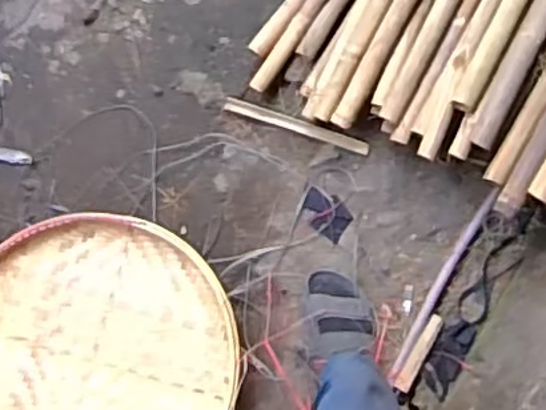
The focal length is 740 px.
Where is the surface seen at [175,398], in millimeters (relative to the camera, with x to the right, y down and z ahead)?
(-179, 349, 1368)

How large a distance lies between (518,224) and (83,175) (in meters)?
0.817

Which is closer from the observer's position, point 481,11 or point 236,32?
point 481,11

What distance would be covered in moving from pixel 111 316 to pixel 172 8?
24.33 inches

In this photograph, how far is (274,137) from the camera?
1.435 meters

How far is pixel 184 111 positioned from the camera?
4.760ft

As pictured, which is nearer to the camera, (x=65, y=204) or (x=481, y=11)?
(x=481, y=11)

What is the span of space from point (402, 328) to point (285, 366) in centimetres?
22.3

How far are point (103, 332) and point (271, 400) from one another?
13.08 inches

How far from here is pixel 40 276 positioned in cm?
138.0

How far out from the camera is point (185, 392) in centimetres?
136.5

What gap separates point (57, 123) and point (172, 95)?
23.5cm

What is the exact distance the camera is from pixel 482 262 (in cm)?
136.8

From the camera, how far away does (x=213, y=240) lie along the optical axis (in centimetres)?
142.8

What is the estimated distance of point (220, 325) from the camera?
138.5 cm

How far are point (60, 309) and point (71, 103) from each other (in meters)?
0.405

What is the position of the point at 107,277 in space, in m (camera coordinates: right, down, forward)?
(-0.315, 0.136, 1.403)

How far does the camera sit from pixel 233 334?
1380mm

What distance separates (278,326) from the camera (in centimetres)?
137.8

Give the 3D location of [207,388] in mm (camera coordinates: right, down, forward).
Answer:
(-121, 327, 1361)
